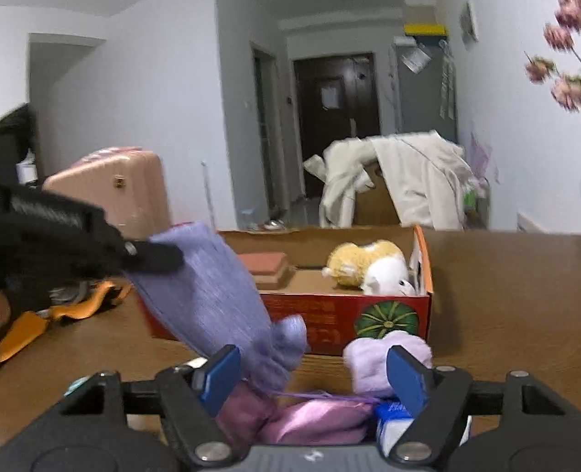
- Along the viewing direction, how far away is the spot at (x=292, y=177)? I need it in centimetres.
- Approximately 466.5 centimetres.
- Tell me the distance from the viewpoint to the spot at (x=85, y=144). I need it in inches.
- Close to 126.5 inches.
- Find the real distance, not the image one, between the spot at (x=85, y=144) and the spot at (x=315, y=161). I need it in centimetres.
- Around 316.7 centimetres, point to point.
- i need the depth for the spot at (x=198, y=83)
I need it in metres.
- Approximately 2.719 metres.
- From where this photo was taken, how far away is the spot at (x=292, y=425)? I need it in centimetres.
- About 18.4 centimetres.
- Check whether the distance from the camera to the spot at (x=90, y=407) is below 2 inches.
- no
